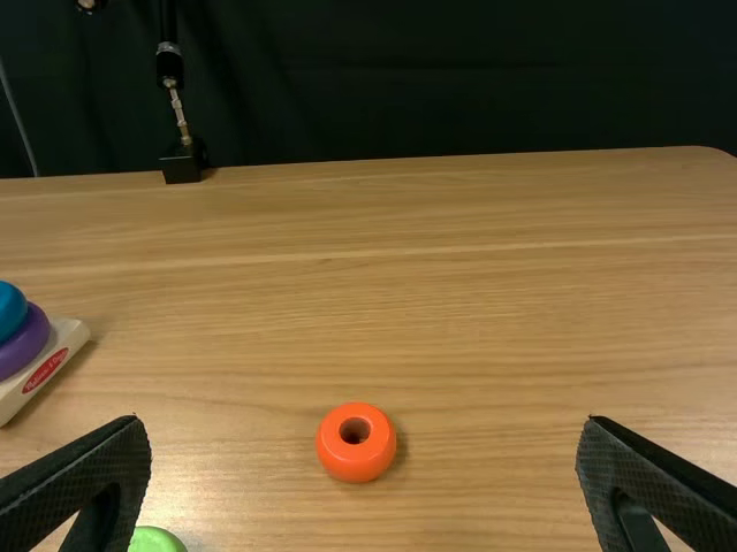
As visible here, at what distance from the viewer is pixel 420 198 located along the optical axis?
1.653 feet

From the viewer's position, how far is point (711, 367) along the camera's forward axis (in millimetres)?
290

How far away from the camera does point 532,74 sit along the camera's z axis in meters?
0.625

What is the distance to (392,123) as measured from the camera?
2.227 ft

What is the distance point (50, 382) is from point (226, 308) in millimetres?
130

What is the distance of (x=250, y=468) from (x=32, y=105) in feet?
2.358

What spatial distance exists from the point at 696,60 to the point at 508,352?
576 millimetres

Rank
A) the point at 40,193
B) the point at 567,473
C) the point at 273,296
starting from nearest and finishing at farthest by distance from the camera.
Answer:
the point at 567,473
the point at 273,296
the point at 40,193

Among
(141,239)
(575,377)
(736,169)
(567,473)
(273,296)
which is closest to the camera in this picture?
(567,473)

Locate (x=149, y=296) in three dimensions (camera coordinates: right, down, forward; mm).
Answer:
(-182, 15, 382)

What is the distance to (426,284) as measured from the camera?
37.6cm

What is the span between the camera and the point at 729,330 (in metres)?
0.315

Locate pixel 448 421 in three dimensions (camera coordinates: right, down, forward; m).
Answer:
(0.052, 0.086, 0.266)

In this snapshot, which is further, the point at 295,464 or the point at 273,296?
the point at 273,296

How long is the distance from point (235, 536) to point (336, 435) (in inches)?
2.71

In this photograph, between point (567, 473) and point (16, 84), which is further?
point (16, 84)

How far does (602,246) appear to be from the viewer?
16.11 inches

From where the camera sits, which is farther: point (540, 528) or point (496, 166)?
point (496, 166)

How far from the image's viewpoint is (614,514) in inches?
3.18

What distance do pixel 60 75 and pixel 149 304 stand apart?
0.500m

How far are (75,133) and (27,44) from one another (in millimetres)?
128

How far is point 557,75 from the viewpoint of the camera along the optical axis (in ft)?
2.044

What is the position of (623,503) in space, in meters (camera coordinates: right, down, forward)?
(0.047, 0.041, 0.080)
